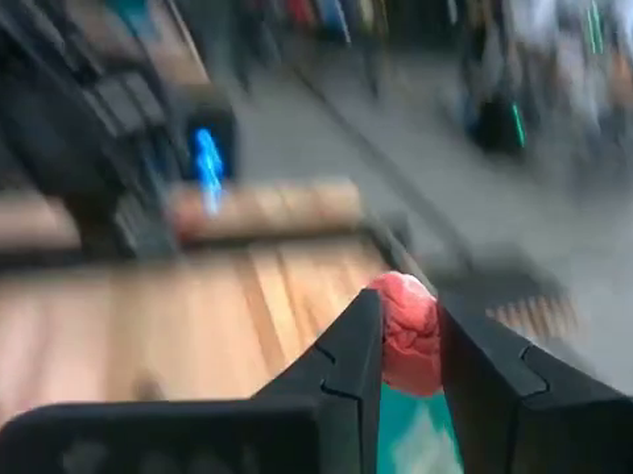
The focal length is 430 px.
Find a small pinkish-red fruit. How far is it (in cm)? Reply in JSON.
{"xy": [409, 349], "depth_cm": 9.8}
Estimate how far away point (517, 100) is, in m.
3.37
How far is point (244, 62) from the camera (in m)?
4.36
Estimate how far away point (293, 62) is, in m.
4.59
